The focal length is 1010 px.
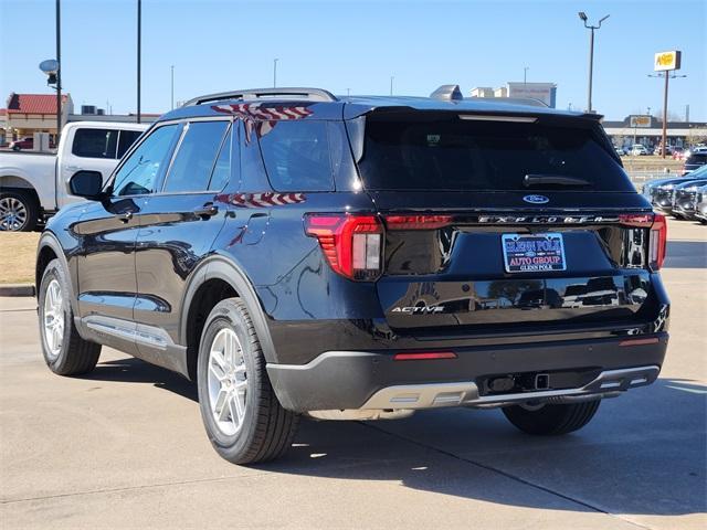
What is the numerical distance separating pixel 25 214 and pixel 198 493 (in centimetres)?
1429

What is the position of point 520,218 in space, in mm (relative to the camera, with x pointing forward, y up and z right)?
(4820, 224, 799)

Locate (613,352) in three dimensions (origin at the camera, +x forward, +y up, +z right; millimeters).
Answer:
(5035, -438, 1297)

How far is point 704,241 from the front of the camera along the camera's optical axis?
20984 mm

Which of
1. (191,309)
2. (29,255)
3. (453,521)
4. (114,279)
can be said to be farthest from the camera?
(29,255)

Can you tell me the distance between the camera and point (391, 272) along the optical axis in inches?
181

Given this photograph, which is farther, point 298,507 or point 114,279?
point 114,279

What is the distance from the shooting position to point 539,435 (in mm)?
6164

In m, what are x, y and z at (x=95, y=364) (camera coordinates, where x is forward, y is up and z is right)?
(7.71, -0.76, -1.97)

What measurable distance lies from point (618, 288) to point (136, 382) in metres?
3.88

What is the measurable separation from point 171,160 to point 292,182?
151 centimetres

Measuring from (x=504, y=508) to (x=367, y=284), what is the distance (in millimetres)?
1245

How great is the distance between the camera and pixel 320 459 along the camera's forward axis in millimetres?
5512

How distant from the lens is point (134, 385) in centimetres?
739

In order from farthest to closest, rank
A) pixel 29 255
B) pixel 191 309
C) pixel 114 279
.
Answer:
pixel 29 255 > pixel 114 279 > pixel 191 309

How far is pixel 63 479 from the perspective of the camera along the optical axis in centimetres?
510

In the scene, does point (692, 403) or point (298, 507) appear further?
point (692, 403)

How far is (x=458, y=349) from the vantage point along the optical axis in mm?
4641

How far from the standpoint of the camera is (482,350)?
4.68m

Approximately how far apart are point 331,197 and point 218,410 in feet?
4.85

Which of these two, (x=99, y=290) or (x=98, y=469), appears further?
(x=99, y=290)

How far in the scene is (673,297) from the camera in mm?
12414

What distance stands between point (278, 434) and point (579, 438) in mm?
1991
